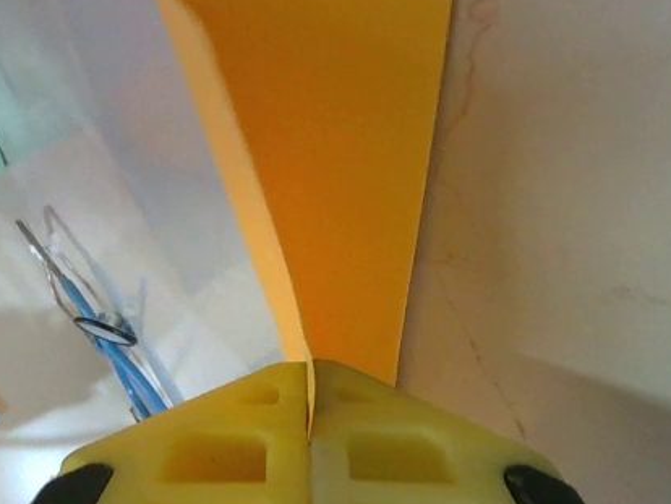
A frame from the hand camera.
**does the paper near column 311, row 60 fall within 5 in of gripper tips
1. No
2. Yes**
2.

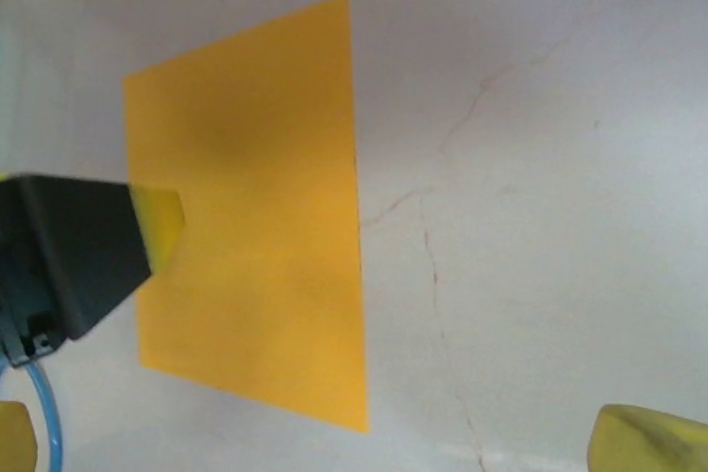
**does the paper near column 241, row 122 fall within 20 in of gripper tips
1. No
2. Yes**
2.

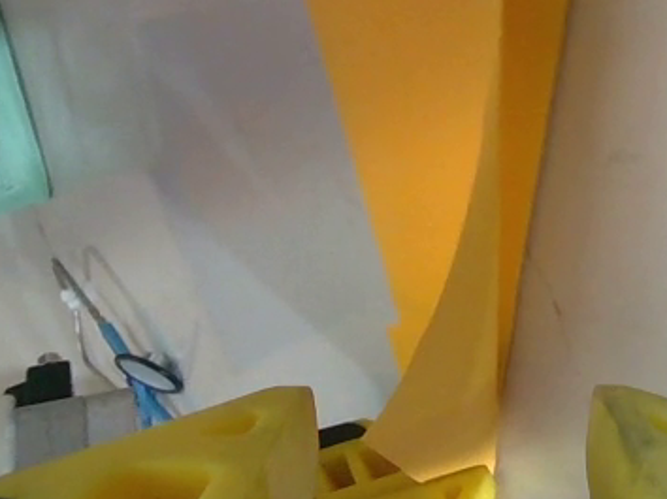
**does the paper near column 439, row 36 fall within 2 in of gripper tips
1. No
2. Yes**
1.

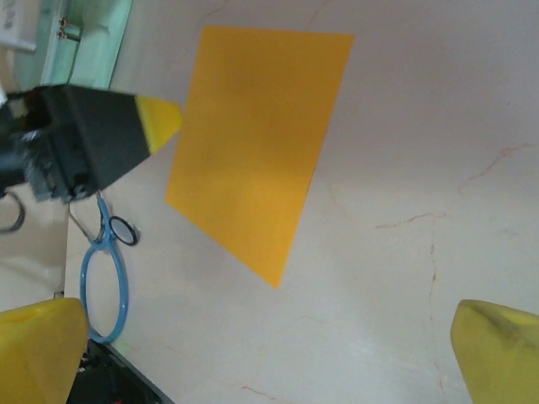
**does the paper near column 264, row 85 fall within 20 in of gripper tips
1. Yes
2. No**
1.

